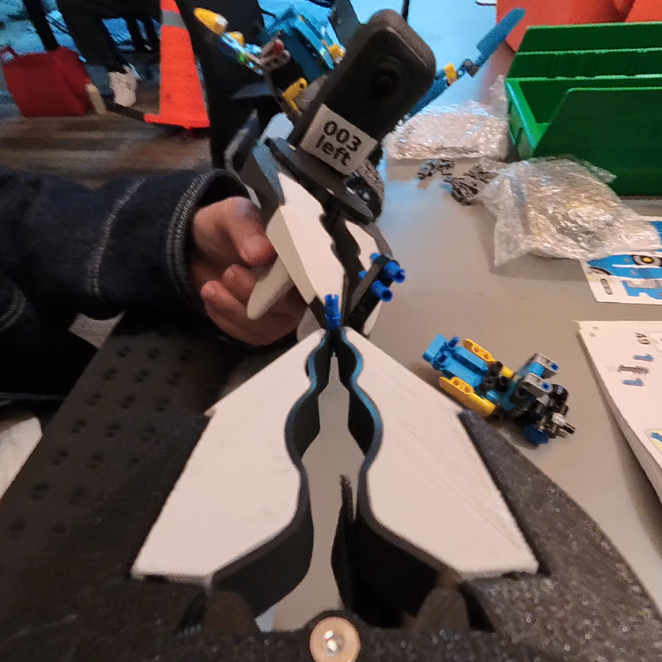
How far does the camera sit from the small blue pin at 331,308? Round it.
Approx. 6 inches.
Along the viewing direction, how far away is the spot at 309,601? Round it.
Approx. 8 inches.
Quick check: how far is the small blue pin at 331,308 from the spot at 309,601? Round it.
Approx. 6 inches.
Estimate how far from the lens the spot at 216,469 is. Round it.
Approx. 3 inches.
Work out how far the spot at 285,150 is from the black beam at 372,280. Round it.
Approx. 5 inches.
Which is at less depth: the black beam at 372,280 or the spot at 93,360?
The black beam at 372,280.
